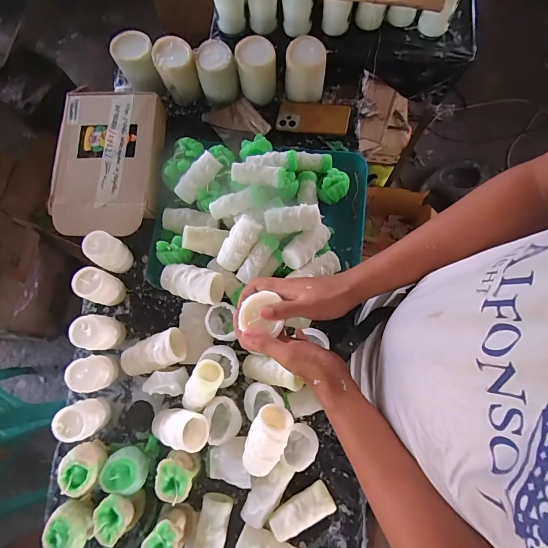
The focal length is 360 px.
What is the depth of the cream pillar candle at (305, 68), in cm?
76.6
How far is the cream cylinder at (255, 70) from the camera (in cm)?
77.6
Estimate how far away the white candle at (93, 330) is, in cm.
67.4
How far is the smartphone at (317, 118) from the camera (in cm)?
79.3
